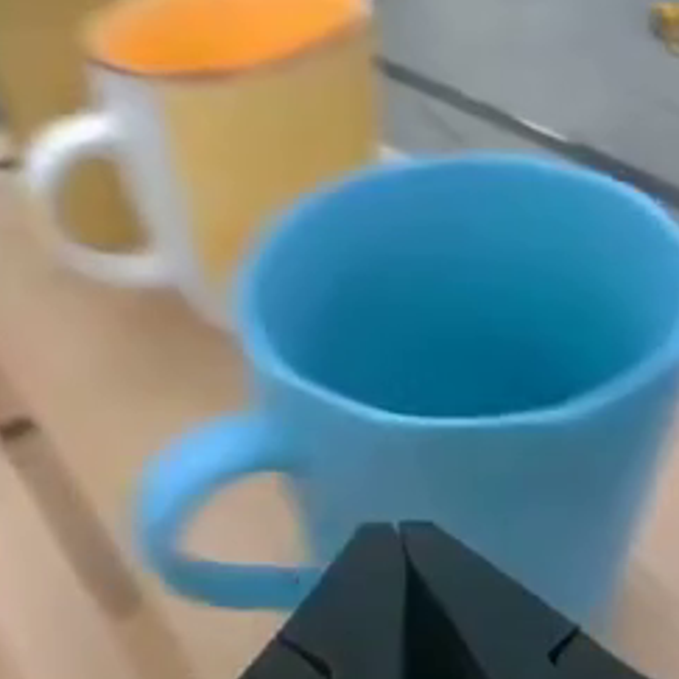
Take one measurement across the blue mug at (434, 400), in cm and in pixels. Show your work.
Real size ≈ 8.2 cm
Opposite edges: (236, 329), (651, 479)
Size in the image = sqrt((651 - 236)^2 + (479 - 329)^2) = 441 px
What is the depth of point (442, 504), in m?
0.155
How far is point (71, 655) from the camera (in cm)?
40.7
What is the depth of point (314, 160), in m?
0.262
